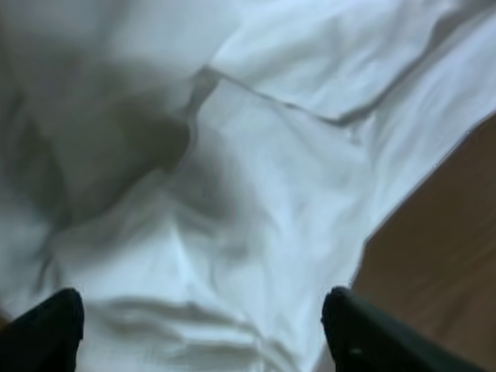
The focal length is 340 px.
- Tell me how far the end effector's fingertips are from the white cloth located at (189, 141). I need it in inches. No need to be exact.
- 4 inches
